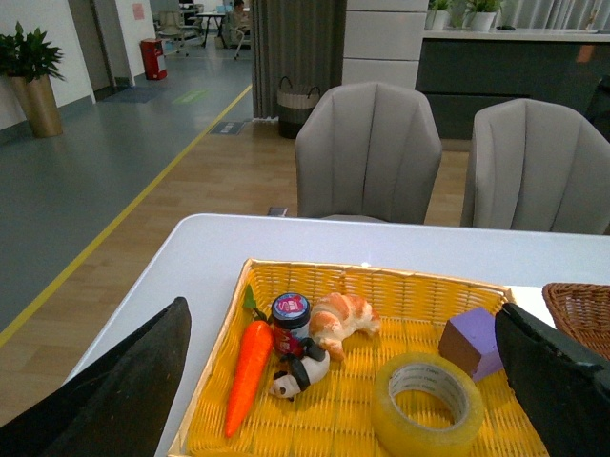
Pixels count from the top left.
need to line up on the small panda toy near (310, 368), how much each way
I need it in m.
left 0.001, down 0.288

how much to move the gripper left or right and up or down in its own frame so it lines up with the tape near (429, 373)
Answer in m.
right 0.136, down 0.289

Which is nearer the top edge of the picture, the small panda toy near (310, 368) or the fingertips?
the fingertips

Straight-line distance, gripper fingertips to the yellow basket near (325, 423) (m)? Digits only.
0.375

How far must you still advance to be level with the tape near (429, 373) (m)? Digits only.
0.220

